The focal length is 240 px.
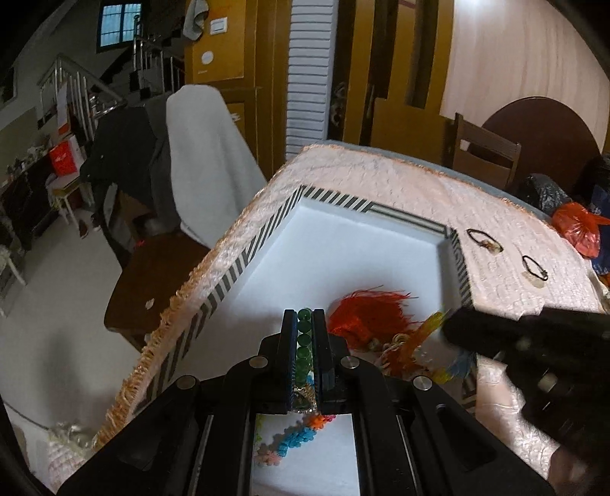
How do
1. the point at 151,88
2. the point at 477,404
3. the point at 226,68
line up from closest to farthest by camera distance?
1. the point at 477,404
2. the point at 226,68
3. the point at 151,88

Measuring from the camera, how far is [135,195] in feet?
2.081

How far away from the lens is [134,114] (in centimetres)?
49.2

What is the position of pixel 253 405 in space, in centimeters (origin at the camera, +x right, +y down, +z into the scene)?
(-1.7, 4.8, 6.3)

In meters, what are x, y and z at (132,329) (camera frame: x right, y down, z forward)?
(-0.496, 0.207, 0.513)

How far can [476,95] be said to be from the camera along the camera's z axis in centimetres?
70.4

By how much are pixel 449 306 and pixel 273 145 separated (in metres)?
1.058

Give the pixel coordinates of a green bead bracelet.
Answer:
[304, 342]

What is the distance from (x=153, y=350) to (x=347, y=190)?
36.2cm

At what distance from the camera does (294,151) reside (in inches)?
42.47

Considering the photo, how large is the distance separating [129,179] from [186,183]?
22.4cm

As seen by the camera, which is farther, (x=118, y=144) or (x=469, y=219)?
(x=118, y=144)

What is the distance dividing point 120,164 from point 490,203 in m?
1.077

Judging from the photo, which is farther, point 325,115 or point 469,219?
point 325,115

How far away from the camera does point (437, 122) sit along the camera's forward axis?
2.493 ft

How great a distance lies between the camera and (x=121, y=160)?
1.768 feet

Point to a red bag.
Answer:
[578, 226]

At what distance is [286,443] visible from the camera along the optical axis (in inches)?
4.89

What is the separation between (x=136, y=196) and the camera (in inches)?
25.08
